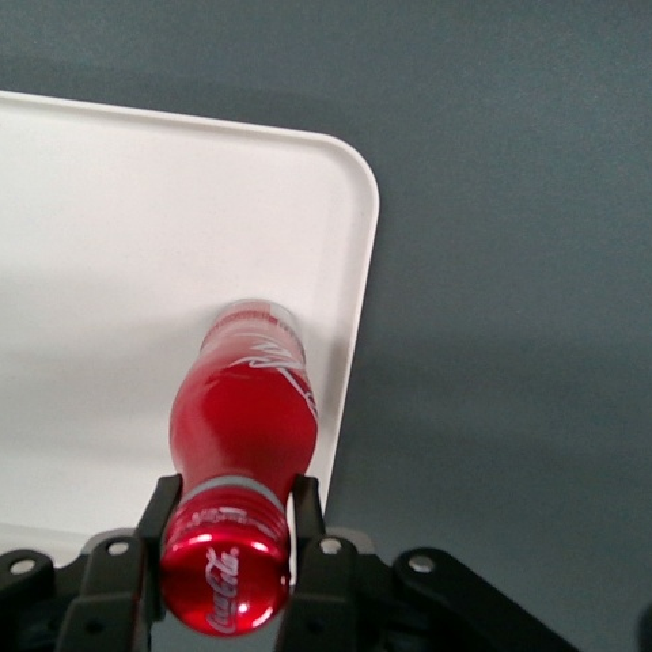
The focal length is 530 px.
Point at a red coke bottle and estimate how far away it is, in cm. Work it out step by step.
Location: (241, 406)
Endpoints: (173, 460), (300, 475)
Apparent size = sqrt((300 - 173)^2 + (475 - 460)^2) = 128 px
True size: about 3.8 cm
Depth = focal length * true size / apparent size = 530 * 3.8 / 128 = 15.7 cm
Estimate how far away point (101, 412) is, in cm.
30.6
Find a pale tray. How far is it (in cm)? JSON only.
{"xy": [29, 272], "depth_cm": 28.6}
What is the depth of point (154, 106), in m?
0.267
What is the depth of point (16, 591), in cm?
9.7
